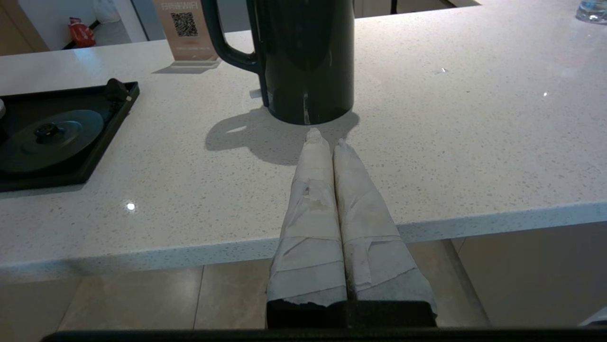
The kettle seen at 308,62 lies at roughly 38.3cm from the camera.
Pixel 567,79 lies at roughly 47.9cm from the camera.
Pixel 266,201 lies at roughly 34.8cm from the camera.
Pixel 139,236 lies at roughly 32.7cm from the camera.
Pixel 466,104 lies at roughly 45.4cm from the camera.
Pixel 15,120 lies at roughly 50.1cm from the camera.
